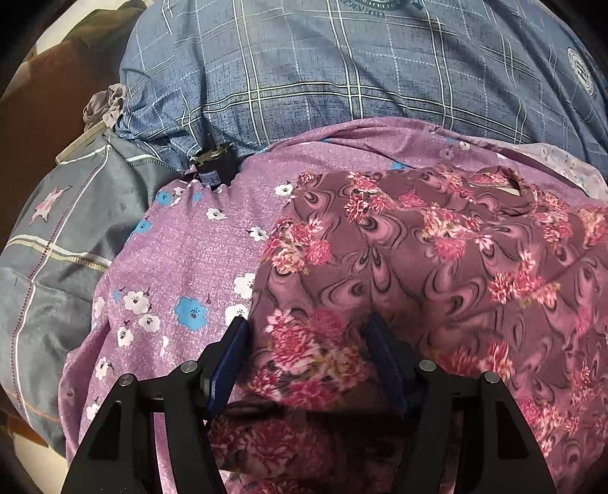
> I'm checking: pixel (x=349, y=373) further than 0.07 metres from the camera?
Yes
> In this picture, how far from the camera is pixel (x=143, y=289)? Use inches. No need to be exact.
6
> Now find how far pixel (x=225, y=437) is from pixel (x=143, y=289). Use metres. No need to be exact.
0.12
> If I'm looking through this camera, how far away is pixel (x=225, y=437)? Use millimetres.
89
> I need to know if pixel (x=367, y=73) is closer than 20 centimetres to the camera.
No
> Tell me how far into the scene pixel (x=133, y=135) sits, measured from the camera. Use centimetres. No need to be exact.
27
